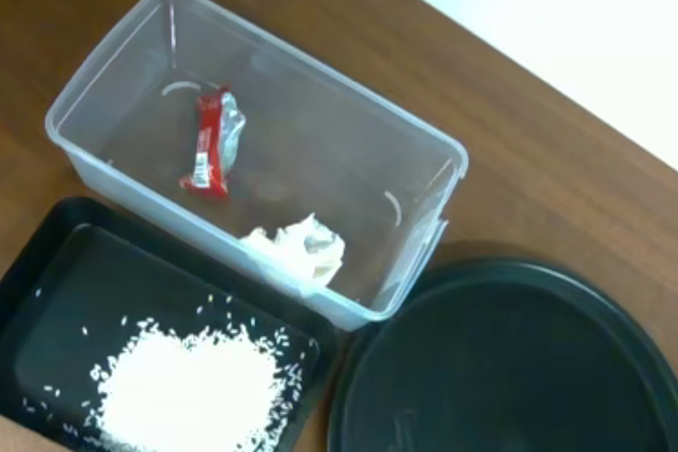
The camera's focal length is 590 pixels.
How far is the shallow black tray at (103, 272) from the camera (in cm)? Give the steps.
Actual size ≈ 27.5 cm
Opposite edges: (2, 282), (299, 433)
Size in the image = √((299 - 2)² + (433 - 282)²) = 333 px
Depth = focal length · actual size / size in the image = 590 · 27.5 / 333 = 48.7 cm
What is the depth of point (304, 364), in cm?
53.3
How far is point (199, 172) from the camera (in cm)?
53.8
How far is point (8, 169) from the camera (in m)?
0.54
